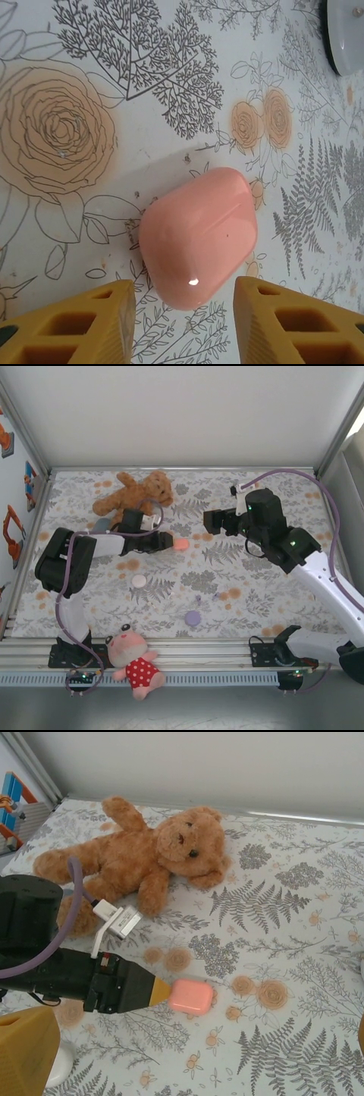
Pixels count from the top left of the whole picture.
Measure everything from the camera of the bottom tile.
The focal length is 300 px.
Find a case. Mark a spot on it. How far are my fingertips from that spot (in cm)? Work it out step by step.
Where the fingertips would meet: pixel (208, 1022), depth ≈ 9.4 cm
Case: pixel (191, 996), depth ≈ 39.5 cm
Forward = object depth - fingertip depth = 39.5 - 9.4 = 30.1 cm
Right of the fingertips ≈ -2.1 cm
Down from the fingertips ≈ 7.6 cm
Distance = √(forward² + right² + down²) = √(30.1² + (-2.1)² + 7.6²) = 31.1 cm
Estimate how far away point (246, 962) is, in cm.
42.7
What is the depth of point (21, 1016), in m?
0.083
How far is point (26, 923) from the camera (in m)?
0.297
